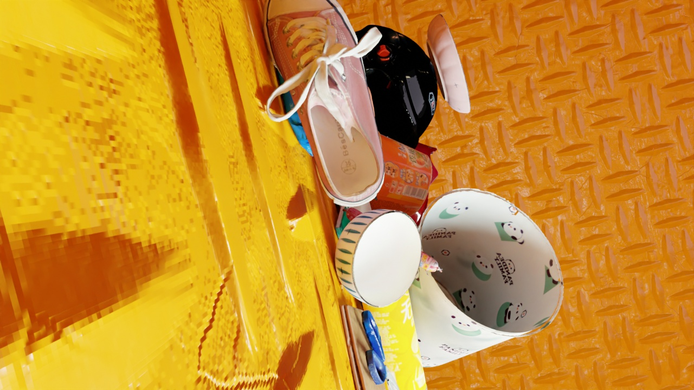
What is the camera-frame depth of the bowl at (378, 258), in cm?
60.9
